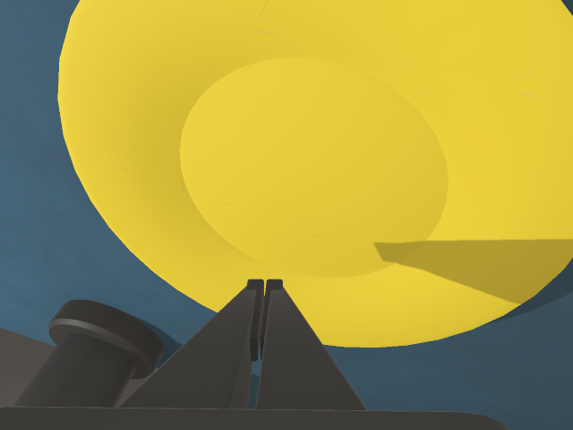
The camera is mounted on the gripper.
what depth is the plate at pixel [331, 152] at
13.8 cm
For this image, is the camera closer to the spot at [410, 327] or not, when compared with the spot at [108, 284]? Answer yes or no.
yes
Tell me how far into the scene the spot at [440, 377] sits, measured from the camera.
23.5 cm
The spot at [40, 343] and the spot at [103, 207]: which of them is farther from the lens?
the spot at [40, 343]
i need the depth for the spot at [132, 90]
13.1 cm
